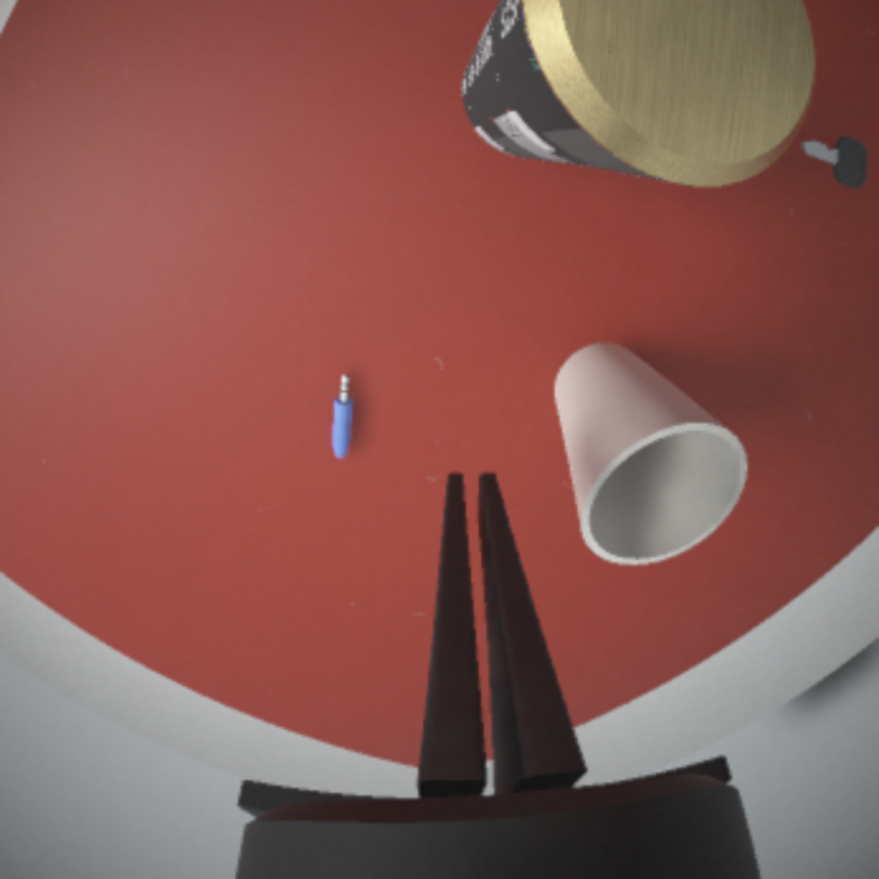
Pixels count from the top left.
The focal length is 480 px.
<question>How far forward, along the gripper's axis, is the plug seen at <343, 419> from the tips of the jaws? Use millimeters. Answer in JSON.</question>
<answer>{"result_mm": 82}</answer>
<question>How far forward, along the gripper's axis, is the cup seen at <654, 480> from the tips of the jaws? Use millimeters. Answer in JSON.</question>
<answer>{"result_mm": 43}</answer>
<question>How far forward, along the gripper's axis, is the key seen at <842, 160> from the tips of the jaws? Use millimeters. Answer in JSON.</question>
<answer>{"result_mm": 93}</answer>
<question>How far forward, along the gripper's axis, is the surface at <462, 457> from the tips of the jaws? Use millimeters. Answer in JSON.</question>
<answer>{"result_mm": 91}</answer>
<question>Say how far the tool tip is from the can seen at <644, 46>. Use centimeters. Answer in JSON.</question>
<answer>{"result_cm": 12.1}</answer>
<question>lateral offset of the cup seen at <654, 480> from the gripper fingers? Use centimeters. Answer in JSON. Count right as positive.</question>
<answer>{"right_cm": 8.7}</answer>
